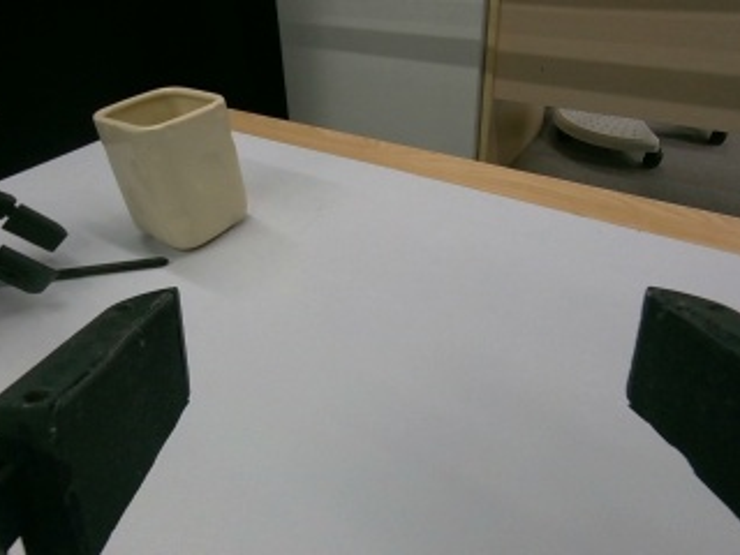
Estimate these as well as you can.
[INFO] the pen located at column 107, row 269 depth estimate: 39.4 centimetres
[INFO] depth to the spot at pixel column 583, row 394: 27.7 centimetres
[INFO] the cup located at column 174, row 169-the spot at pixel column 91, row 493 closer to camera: the spot at pixel column 91, row 493
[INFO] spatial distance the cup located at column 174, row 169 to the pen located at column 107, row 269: 10.1 centimetres
